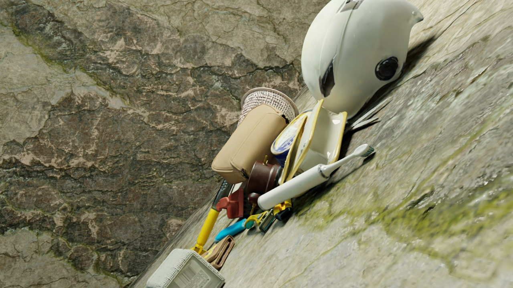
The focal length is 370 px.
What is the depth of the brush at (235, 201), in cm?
86.0
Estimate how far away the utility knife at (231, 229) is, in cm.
81.7
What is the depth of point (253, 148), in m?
0.802
